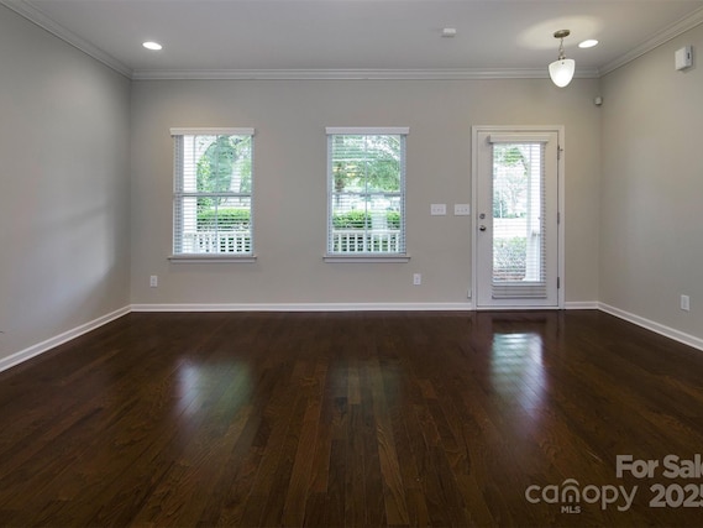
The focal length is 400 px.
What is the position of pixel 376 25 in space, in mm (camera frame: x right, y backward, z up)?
(208, -3394, 2005)

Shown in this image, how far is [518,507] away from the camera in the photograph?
141 centimetres

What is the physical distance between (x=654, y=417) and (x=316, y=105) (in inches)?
158

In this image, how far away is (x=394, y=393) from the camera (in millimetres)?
2358

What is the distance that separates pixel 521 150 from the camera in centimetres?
455

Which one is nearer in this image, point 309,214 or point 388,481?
point 388,481

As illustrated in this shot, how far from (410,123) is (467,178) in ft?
2.92

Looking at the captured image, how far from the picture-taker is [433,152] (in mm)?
4538

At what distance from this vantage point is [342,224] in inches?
181

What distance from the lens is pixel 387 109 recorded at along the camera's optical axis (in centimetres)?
451

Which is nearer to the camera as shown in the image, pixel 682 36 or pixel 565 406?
pixel 565 406

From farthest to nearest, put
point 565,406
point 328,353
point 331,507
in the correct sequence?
point 328,353 → point 565,406 → point 331,507

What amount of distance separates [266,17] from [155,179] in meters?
2.24

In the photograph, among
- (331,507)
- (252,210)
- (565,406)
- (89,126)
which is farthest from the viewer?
(252,210)

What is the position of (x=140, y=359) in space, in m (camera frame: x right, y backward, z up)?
(-1.57, -2.98, -0.71)

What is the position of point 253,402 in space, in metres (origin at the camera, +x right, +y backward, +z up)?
(-0.54, -2.24, -0.77)

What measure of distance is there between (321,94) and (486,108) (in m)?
1.84

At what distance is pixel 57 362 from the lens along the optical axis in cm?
292

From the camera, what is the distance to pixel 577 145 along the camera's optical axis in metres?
4.55

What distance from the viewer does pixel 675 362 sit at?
291cm

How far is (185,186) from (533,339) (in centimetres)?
391

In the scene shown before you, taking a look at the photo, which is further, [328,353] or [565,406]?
[328,353]

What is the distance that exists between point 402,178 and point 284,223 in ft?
4.66
